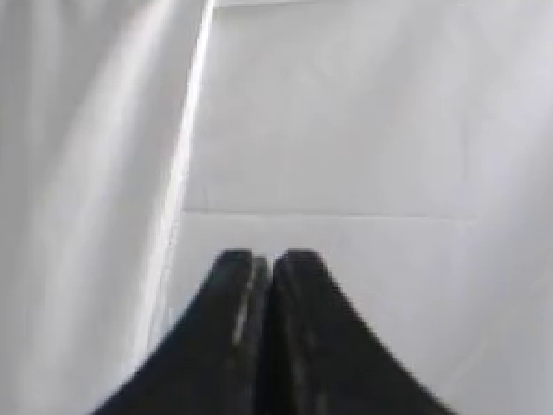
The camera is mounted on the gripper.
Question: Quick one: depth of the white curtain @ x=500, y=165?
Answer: 85.7 centimetres

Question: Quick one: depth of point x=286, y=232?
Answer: 87.1 centimetres

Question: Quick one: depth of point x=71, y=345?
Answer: 86.7 centimetres

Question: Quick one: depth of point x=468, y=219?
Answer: 85.1 centimetres

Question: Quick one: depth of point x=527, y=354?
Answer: 82.1 centimetres

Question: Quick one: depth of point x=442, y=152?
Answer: 86.7 centimetres

